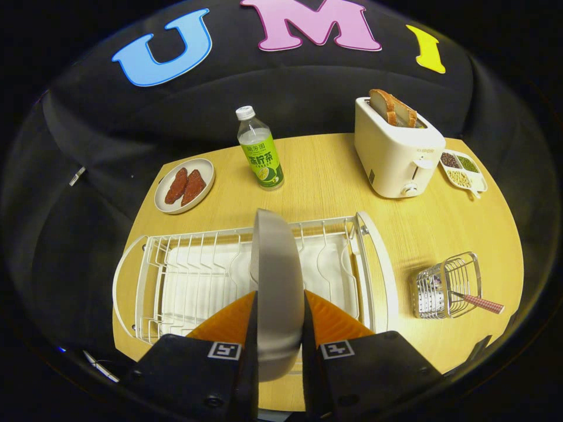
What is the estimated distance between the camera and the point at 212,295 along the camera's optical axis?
296 mm

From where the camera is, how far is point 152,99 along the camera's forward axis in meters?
0.370

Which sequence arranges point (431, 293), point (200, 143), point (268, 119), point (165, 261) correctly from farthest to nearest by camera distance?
point (200, 143) > point (268, 119) > point (165, 261) > point (431, 293)

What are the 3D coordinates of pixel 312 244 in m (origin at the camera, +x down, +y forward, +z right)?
(0.066, 0.321, 0.053)

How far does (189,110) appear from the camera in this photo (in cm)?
44.0

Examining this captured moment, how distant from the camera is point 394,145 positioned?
23.9 cm

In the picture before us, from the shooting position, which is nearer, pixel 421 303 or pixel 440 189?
pixel 421 303

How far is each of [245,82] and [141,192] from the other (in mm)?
700

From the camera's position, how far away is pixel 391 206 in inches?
13.52

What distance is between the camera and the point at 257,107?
46.5cm

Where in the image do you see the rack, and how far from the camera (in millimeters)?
[194,276], 321 millimeters

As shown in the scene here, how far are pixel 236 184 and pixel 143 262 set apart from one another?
28.9 cm

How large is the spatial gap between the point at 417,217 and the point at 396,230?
62 millimetres

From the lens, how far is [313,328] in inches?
3.36

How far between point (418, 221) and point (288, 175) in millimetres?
306

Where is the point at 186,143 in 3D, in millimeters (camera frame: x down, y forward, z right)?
(-265, 555, -318)

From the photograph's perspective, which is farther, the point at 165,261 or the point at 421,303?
the point at 165,261

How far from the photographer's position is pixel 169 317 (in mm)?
273

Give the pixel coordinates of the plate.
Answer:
(276,281)
